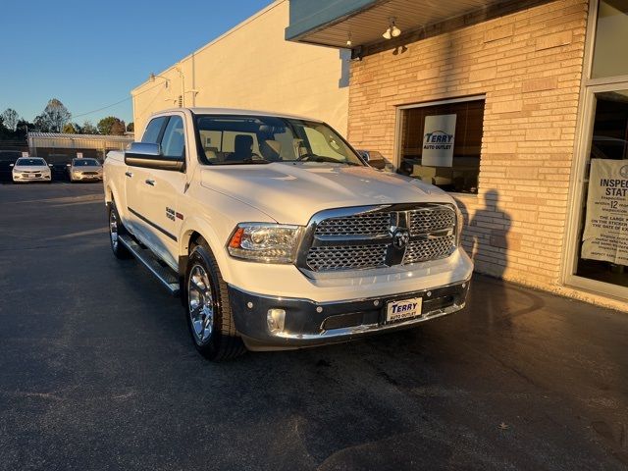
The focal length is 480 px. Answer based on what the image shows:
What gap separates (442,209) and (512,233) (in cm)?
311

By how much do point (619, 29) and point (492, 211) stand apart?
8.17ft

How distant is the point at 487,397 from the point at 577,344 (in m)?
1.53

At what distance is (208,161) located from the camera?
4.11m

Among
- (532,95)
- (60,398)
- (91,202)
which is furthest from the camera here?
(91,202)

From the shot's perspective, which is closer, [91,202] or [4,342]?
[4,342]

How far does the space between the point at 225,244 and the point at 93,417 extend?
133 centimetres

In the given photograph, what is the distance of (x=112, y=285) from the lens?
590cm

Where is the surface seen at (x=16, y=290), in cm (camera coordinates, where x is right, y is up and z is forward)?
(-349, -65, 560)

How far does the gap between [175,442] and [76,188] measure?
23.4m

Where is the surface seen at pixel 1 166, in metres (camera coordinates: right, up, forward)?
(-18.51, 4.10, 28.31)

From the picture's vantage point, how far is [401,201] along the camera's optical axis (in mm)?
3293

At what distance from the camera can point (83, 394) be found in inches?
127

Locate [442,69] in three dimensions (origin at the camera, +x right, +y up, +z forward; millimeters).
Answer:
(1919, 2493, 7164)

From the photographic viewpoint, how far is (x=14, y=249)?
8.02 meters

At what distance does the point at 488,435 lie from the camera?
2.85 m

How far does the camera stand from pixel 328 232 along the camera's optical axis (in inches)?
122

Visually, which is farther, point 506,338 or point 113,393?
point 506,338

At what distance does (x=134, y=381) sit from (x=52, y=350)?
1.00 metres

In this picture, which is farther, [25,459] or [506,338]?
[506,338]

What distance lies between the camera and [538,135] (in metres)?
5.88

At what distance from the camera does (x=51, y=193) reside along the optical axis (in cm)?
2012

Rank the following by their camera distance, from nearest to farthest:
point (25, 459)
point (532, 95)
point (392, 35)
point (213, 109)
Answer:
point (25, 459)
point (213, 109)
point (532, 95)
point (392, 35)
